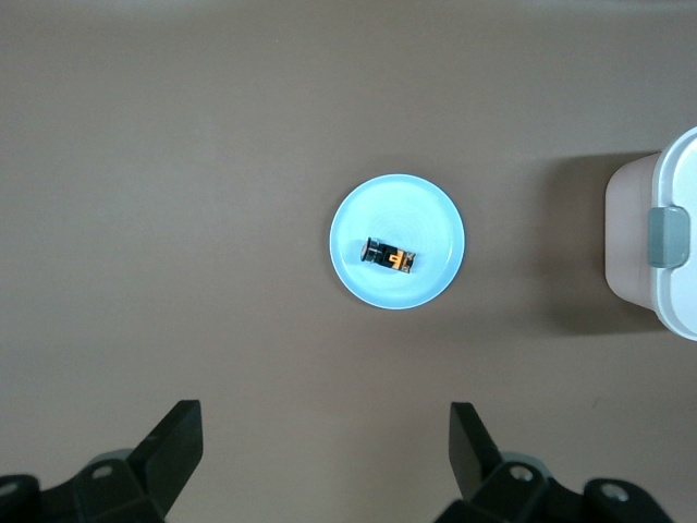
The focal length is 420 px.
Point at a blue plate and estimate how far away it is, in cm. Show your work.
Location: (403, 211)
Edges: (349, 289), (444, 194)
Span in the image = √((444 − 349)² + (289 − 194)²) = 134 px
Real span ≈ 18.6 cm
Distance = focal length × real span ÷ span in the image = 420 × 18.6 ÷ 134 = 58.3 cm
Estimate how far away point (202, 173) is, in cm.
58.8
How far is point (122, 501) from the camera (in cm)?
9.0
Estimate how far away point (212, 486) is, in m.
0.63
